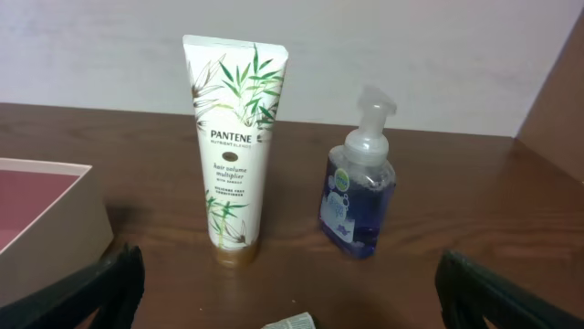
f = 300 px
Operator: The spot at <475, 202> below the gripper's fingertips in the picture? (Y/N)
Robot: N
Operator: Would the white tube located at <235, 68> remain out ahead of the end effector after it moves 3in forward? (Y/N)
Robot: Y
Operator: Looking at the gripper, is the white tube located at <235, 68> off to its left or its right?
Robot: left
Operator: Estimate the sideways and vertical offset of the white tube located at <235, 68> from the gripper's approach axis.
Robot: 1.5in to the left, 1.8in up
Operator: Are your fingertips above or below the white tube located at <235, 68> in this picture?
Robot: below
